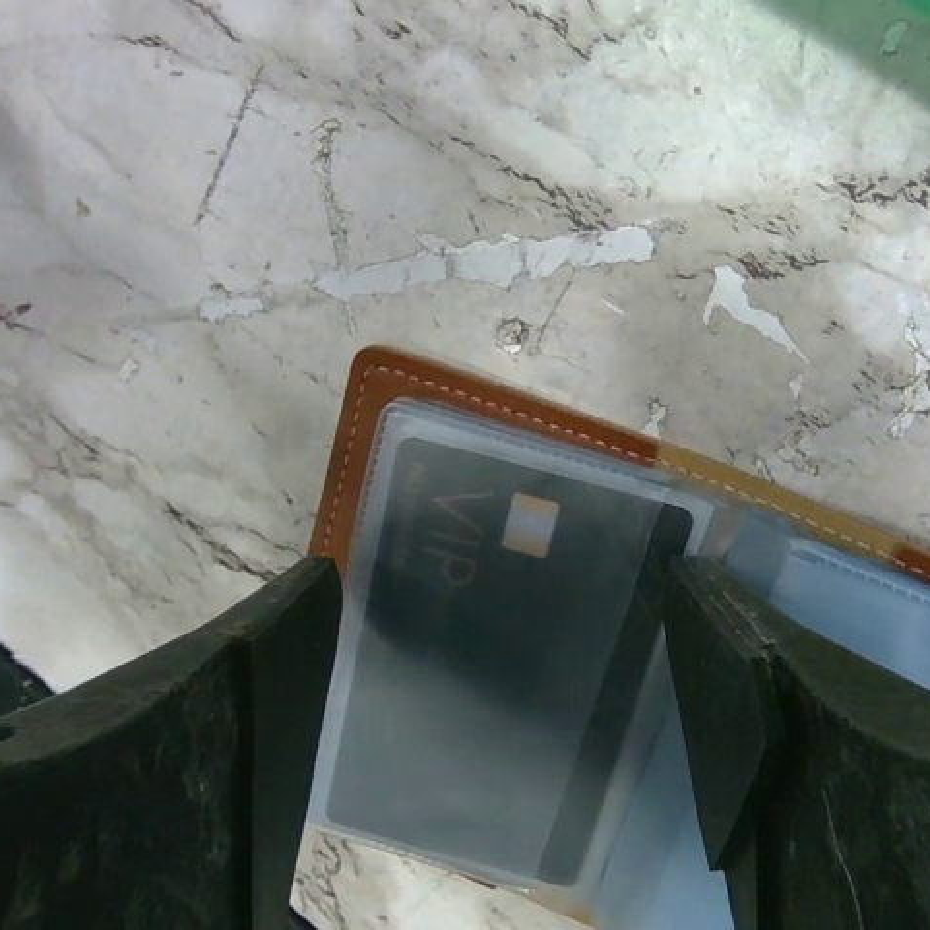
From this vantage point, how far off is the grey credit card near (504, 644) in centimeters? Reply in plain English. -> Around 15.8 centimetres.
